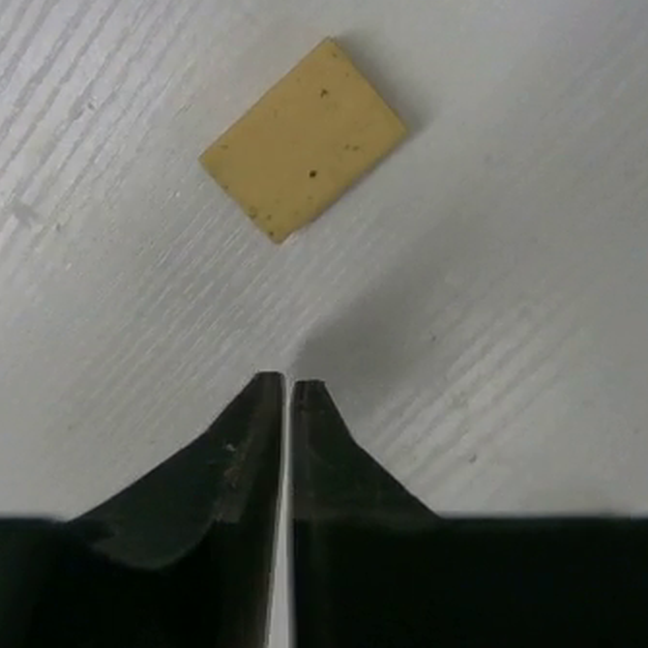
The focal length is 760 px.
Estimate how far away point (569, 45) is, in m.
0.14
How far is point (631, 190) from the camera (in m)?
0.14
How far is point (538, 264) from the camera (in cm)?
14.9
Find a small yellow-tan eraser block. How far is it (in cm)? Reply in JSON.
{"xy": [318, 128], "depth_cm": 13.8}
